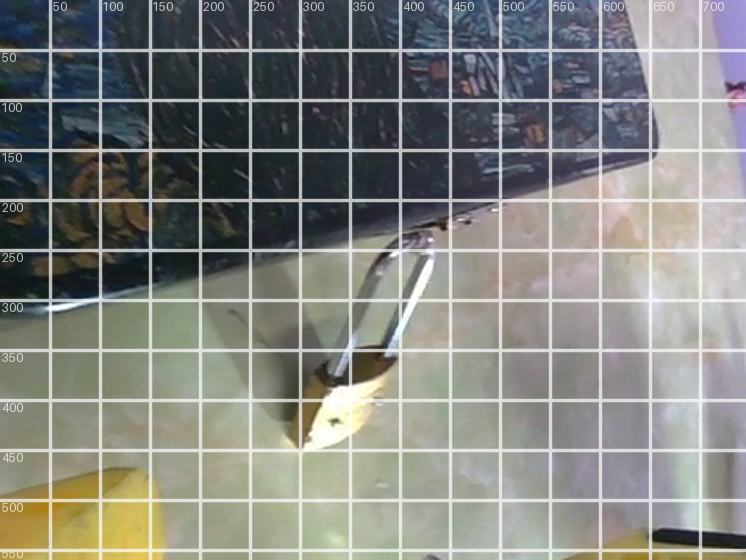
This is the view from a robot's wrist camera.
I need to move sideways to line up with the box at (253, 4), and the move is 4.1cm left.
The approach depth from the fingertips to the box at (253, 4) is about 6.0cm.
